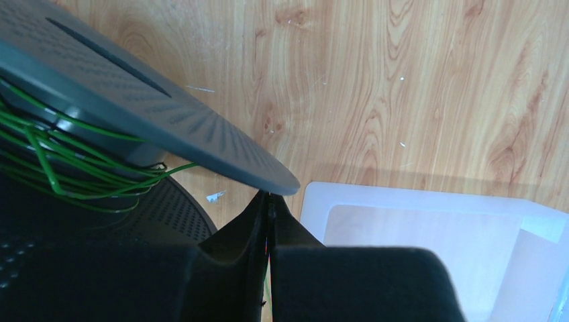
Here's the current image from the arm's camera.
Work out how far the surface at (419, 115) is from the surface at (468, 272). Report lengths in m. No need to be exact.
0.21 m

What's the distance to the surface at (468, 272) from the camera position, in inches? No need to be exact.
14 in

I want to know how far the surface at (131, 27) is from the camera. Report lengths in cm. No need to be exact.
21 cm

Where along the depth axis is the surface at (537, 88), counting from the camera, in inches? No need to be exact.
12 in

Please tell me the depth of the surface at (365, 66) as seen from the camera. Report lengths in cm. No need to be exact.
26 cm

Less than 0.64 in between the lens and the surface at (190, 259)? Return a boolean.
False

